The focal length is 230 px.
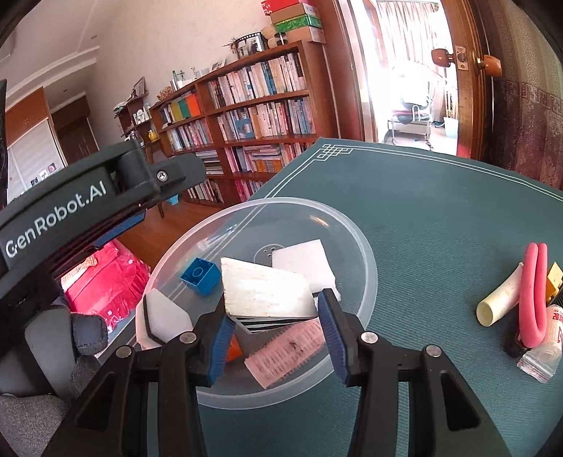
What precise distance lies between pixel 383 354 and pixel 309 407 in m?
0.095

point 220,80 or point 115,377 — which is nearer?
point 115,377

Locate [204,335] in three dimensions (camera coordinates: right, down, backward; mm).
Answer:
(-29, 41, -75)

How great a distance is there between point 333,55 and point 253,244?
3.803 feet

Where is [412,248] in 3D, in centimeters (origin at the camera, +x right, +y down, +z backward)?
(13.4, 2.0, -20.1)

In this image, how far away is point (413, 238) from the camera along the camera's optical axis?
0.691ft

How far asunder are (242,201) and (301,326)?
1659 mm

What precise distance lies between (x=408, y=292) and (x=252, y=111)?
4.339ft

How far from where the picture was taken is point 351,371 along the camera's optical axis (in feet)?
0.201

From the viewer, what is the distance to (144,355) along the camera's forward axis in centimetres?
6.3

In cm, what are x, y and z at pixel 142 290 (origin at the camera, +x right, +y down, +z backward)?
(-78.1, 34.3, -105.0)

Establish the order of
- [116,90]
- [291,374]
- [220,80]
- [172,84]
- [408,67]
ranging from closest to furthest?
[291,374], [220,80], [172,84], [116,90], [408,67]

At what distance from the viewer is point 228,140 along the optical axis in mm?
1457

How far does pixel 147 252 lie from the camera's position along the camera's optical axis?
1603 mm

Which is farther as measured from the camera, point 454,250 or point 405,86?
point 405,86

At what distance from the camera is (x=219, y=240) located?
10.40 inches

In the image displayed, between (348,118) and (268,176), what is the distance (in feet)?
2.075

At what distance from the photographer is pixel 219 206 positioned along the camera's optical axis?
1.933m

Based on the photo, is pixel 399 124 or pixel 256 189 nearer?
pixel 256 189

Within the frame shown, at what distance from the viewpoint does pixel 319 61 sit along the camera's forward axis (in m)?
0.880

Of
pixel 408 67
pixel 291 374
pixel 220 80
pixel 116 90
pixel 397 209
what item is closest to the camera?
pixel 291 374

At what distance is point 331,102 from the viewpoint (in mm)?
1055

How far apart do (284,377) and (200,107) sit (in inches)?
67.91
